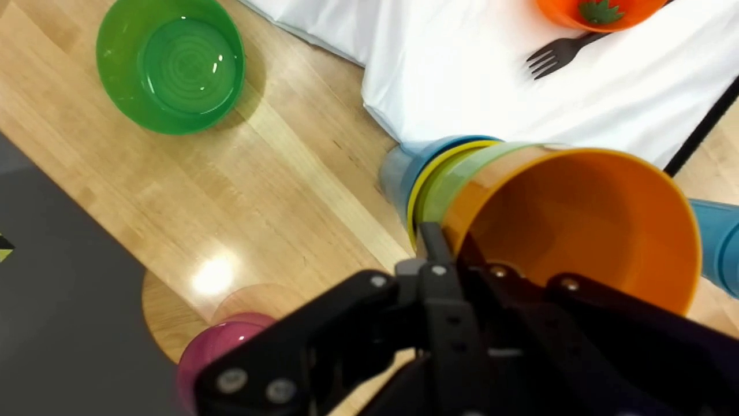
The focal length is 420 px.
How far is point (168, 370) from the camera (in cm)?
155.8
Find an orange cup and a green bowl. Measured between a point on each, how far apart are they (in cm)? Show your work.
Orange cup: pixel (578, 211), depth ≈ 20.5 cm
Green bowl: pixel (170, 48), depth ≈ 38.6 cm
Difference in the image plane ≈ 31.9 cm
Depth difference = 38.6 − 20.5 = 18.1 cm
Straight-line distance = √(difference in the image plane² + depth difference²) = √(31.9² + 18.1²) = 36.7 cm
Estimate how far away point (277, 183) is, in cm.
41.6
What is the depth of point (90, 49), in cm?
38.7
